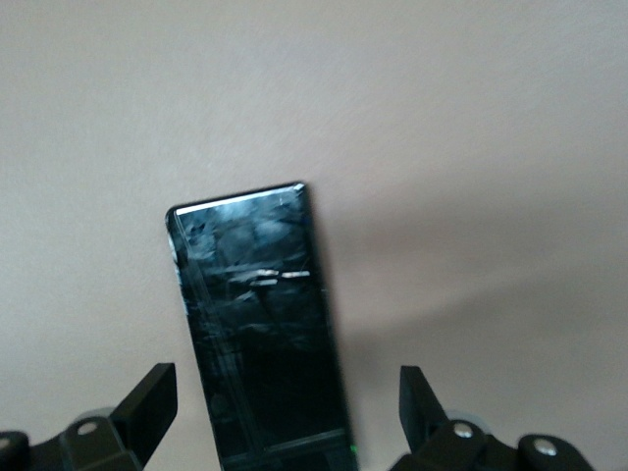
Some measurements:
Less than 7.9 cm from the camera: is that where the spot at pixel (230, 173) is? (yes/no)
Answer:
No
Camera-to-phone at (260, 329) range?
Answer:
Roughly 19.0 cm
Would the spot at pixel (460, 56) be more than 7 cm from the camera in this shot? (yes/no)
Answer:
Yes
